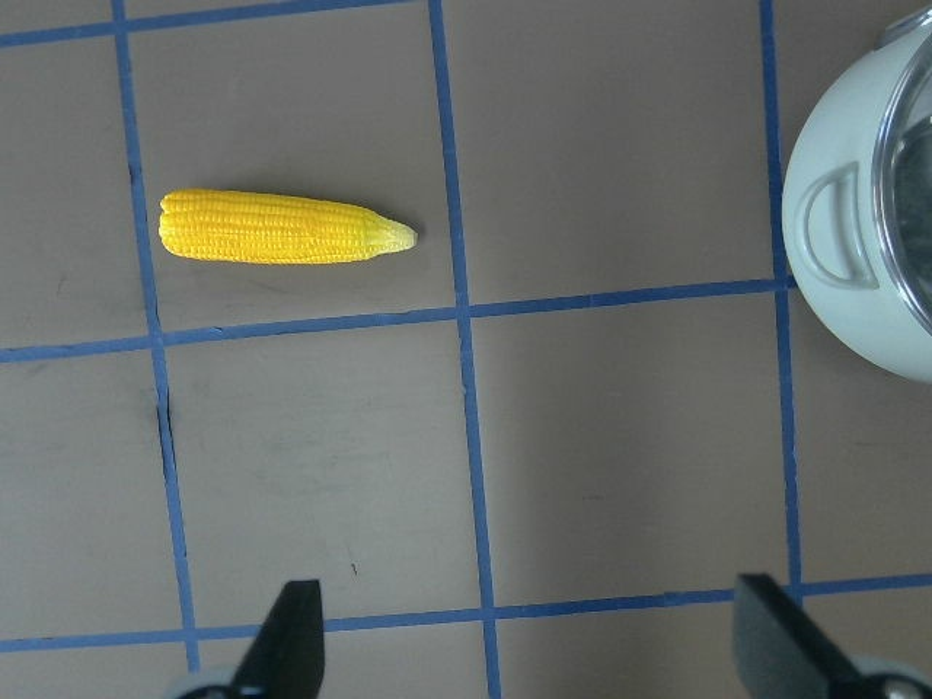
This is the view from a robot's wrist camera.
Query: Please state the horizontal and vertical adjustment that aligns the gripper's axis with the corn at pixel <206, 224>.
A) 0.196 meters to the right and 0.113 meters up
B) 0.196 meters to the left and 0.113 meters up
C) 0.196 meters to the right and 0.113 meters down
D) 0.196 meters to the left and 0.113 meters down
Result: B) 0.196 meters to the left and 0.113 meters up
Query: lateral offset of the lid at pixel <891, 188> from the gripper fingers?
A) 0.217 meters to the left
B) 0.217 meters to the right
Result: B) 0.217 meters to the right
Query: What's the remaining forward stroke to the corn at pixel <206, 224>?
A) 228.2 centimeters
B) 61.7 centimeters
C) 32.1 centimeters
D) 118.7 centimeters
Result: C) 32.1 centimeters
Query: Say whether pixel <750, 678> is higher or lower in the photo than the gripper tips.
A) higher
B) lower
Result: B) lower
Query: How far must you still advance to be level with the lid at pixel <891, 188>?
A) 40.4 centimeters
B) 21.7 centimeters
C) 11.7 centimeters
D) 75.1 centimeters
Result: B) 21.7 centimeters
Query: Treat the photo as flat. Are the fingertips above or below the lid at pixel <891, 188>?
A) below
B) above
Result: A) below
